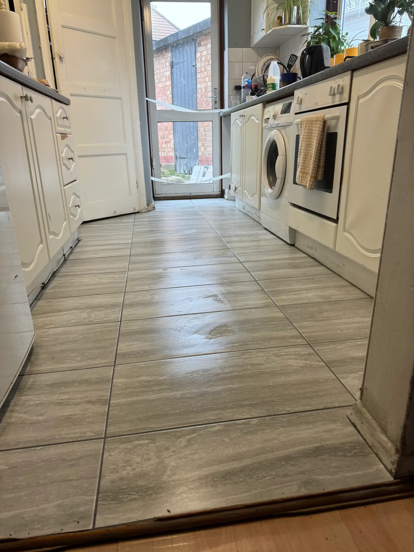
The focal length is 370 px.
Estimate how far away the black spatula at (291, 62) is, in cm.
310.5
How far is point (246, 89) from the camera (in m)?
3.62
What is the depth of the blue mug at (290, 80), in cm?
255.1
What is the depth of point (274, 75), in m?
3.00
